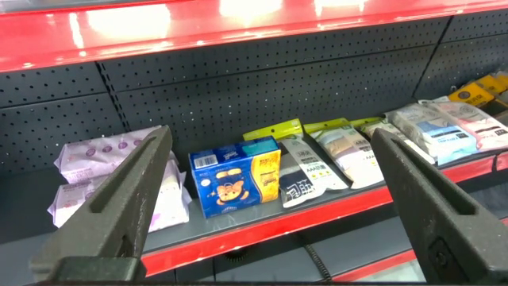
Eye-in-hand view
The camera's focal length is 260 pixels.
**Question:** Is the width of the blue tissue box at column 235, row 175 above 0.2 m? (Y/N)
**Answer:** N

**Question:** I'd like the distance from the camera to the blue tissue box at column 235, row 175.
**Answer:** 0.466 m

